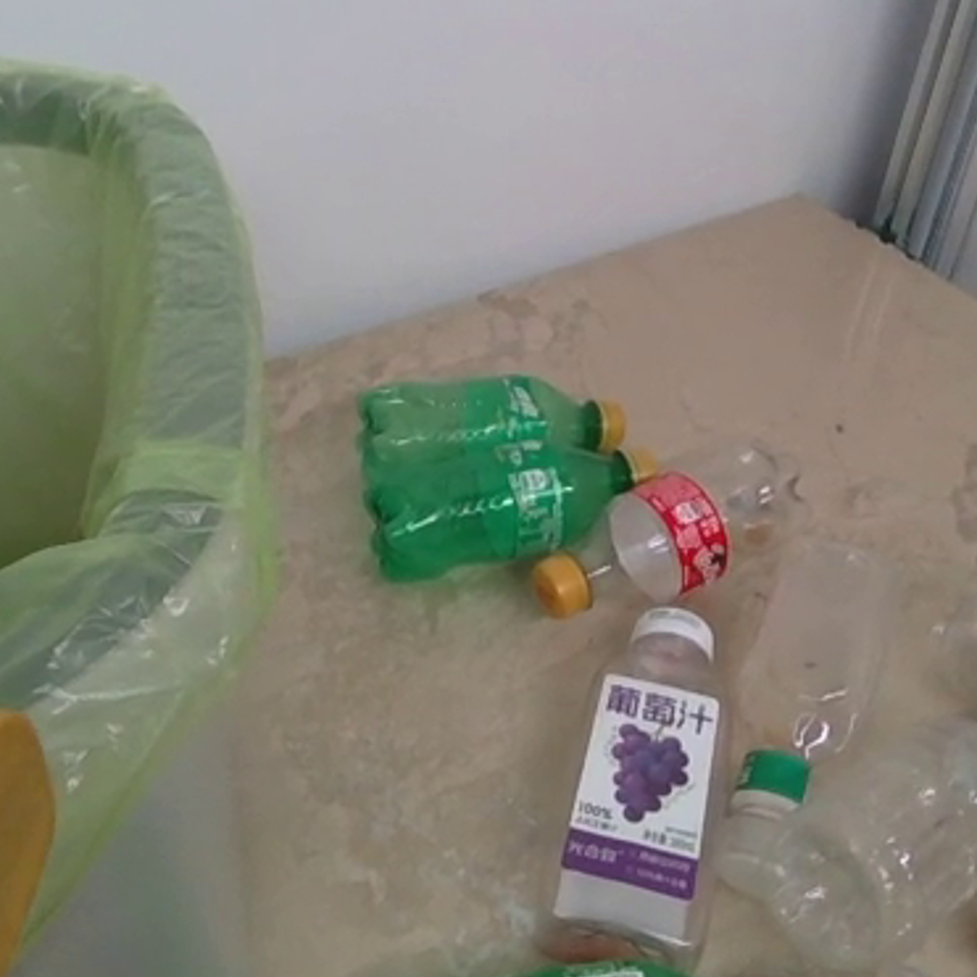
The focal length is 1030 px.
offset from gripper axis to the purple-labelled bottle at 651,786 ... Right: 1.7 in, down: 10.6 in.
